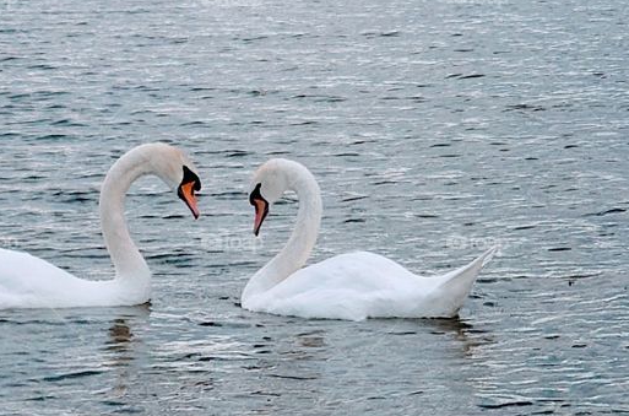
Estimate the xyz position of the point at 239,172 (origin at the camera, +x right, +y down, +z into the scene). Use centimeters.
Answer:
(-84, -40, 2127)

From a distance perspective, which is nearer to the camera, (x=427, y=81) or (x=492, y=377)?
(x=492, y=377)

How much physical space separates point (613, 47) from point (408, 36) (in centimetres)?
354

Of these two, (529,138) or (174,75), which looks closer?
(529,138)

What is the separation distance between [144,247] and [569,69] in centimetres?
1156

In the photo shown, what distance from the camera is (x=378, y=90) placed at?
87.1 feet

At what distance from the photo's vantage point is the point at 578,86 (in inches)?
1044

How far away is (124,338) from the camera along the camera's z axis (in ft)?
49.5

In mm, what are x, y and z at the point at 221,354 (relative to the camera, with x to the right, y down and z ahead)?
(-715, 1121, 14573)

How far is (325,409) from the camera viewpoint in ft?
43.3

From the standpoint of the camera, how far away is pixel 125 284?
15955mm

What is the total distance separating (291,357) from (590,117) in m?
10.6

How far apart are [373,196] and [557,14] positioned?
14.9 metres

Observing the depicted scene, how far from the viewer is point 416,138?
75.7 ft

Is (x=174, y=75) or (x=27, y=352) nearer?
(x=27, y=352)

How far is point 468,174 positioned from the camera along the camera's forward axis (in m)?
21.0

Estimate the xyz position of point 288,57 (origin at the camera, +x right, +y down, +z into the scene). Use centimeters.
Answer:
(-40, -235, 2976)

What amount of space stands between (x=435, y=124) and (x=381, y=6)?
11.6m

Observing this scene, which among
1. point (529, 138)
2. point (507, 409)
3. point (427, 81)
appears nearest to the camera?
point (507, 409)

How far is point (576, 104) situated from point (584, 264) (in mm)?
8260

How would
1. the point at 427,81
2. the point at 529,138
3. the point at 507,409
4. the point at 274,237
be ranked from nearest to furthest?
the point at 507,409
the point at 274,237
the point at 529,138
the point at 427,81

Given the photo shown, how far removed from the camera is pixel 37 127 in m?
24.0

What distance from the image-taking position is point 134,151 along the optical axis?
16351mm
